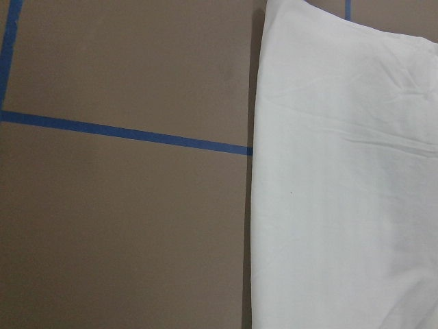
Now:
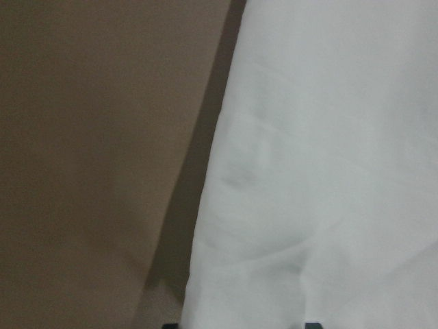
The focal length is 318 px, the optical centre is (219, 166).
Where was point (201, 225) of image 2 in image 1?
out of view
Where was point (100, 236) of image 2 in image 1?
out of view
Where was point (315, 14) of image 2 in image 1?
[285, 264]
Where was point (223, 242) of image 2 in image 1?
out of view
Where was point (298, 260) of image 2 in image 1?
out of view
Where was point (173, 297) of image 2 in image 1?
out of view
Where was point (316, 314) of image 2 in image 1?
out of view
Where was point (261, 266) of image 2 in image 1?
out of view
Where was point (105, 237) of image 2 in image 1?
out of view
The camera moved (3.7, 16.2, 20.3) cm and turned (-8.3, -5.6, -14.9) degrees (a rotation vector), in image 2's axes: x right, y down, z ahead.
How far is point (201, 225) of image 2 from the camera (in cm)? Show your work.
Same point in image 1: out of view, so can't triangulate
Estimated depth ≈ 17.5 cm
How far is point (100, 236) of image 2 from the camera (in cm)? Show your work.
Same point in image 1: out of view, so can't triangulate
Estimated depth ≈ 15.9 cm
